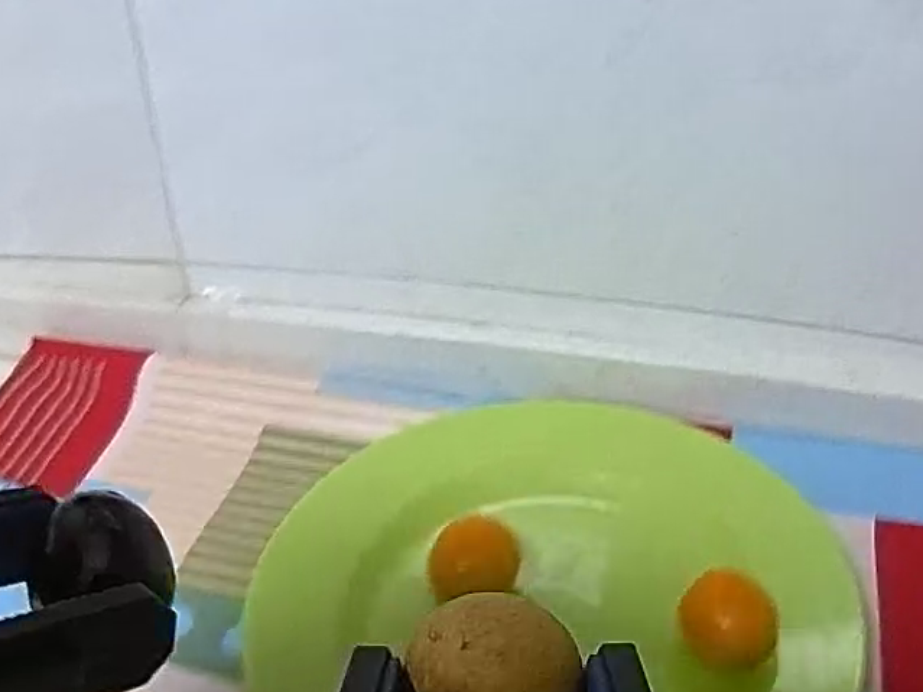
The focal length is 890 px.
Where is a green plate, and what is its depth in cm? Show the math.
Location: (621, 506)
Edge pixels: (263, 552), (864, 631)
Size in the image = sqrt((864 - 263)**2 + (631 - 552)**2) = 606 px
Actual size ~ 22.1 cm
Depth = focal length * actual size / size in the image = 890 * 22.1 / 606 = 32.5 cm
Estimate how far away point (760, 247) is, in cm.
34.5
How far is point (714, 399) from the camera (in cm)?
37.8
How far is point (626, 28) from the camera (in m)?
0.30
